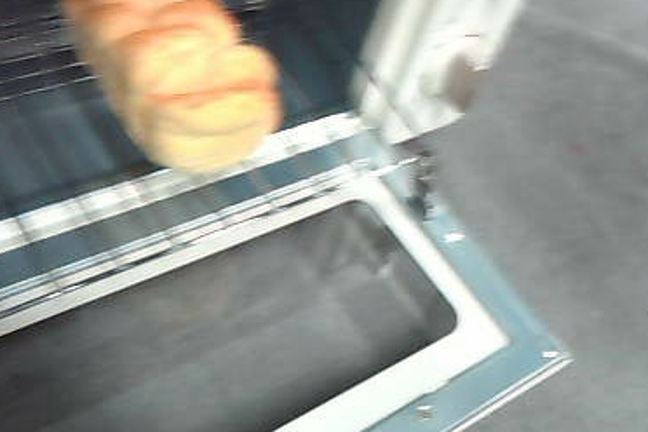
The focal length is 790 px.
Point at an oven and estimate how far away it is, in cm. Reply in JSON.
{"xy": [96, 370], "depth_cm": 35.8}
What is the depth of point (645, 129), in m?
0.565
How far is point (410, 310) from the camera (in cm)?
42.5
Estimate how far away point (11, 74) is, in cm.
39.8
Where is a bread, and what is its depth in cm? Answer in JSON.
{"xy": [192, 94], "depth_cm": 31.7}
